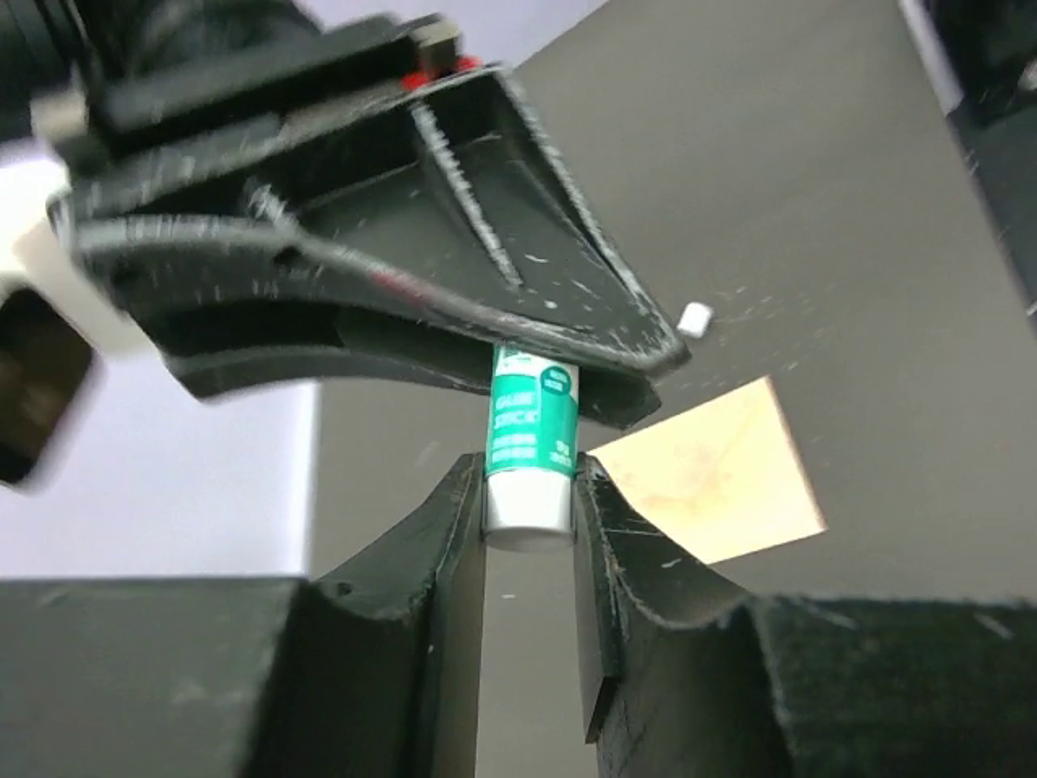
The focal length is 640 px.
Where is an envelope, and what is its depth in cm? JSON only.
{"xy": [715, 474], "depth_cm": 45.2}
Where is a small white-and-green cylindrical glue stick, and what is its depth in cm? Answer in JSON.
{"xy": [535, 389], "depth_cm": 13.4}
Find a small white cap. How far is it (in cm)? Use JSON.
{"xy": [697, 316], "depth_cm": 48.3}
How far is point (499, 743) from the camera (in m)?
0.505
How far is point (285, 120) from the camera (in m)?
0.135
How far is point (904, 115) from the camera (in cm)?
43.7
